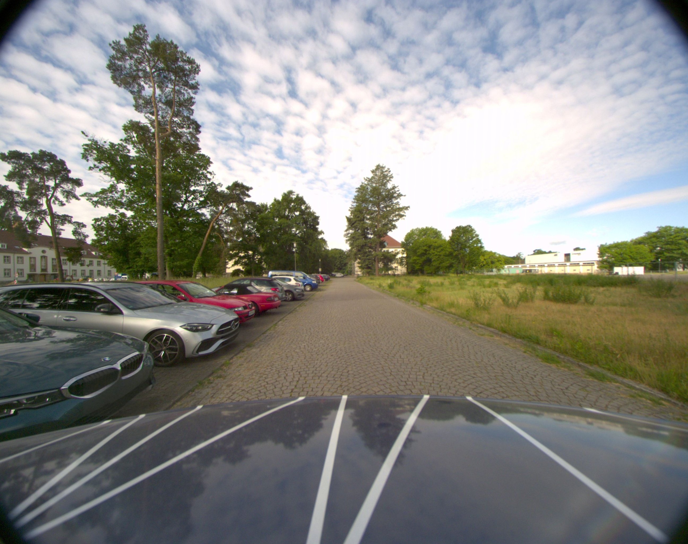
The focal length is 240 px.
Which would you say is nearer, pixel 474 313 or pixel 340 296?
pixel 474 313

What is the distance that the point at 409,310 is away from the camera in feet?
34.6

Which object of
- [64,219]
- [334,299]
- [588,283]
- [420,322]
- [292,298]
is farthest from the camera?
[64,219]

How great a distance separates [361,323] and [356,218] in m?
56.2

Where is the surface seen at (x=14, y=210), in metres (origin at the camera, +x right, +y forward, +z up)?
(-48.87, 35.65, 9.51)

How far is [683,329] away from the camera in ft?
18.9

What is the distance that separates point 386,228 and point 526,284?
40.1 m

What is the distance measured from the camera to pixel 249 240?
193 feet

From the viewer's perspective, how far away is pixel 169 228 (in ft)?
129

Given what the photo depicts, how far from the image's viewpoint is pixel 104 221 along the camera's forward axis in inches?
2275

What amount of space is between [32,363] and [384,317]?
7766mm

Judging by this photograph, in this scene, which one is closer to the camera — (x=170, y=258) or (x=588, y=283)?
(x=588, y=283)

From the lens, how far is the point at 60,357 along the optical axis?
2540mm

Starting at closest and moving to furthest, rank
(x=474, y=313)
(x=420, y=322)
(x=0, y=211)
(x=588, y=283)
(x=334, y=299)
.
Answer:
(x=420, y=322) < (x=474, y=313) < (x=334, y=299) < (x=588, y=283) < (x=0, y=211)

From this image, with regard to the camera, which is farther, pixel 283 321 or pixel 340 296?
pixel 340 296

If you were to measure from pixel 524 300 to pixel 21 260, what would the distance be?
401 ft

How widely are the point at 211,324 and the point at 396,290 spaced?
49.3 ft

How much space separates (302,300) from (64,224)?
51.9 meters

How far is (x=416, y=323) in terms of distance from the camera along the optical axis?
7659mm

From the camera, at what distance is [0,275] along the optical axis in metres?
68.1

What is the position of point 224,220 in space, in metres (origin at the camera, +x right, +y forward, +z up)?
(-22.79, 45.50, 10.16)

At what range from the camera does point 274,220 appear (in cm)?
6975

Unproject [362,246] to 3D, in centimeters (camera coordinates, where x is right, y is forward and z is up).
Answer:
(452, 6455, 750)
